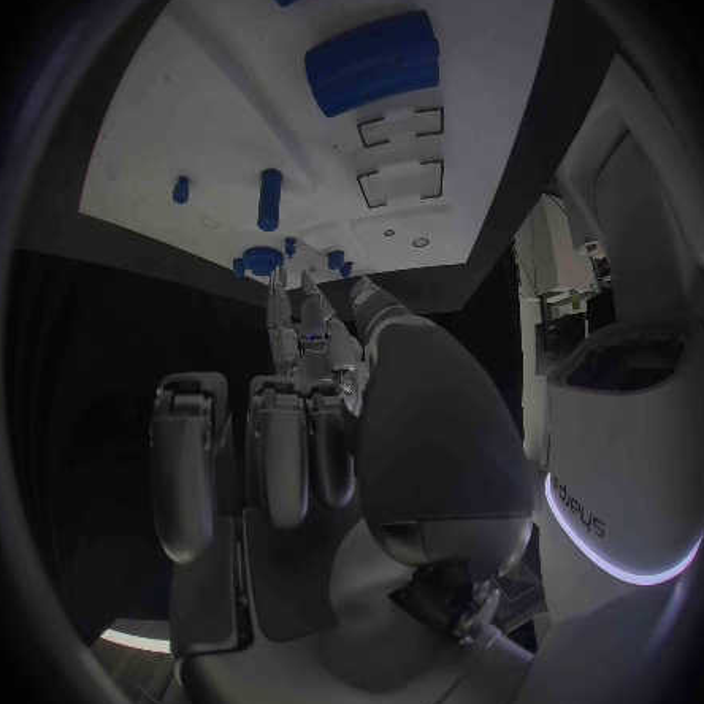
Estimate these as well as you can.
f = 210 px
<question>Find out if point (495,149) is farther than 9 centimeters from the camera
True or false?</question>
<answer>True.</answer>
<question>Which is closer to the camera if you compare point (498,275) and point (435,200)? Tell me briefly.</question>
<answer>The closer one is point (435,200).</answer>
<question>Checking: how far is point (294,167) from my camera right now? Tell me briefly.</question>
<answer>Looks like 13.7 centimeters.</answer>
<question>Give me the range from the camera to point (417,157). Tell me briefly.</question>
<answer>Roughly 12.8 centimeters from the viewpoint.</answer>
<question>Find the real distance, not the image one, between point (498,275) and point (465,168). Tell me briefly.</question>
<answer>Straight line: 165.4 centimeters.</answer>
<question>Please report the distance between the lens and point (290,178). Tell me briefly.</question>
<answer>That's 14.7 centimeters.</answer>
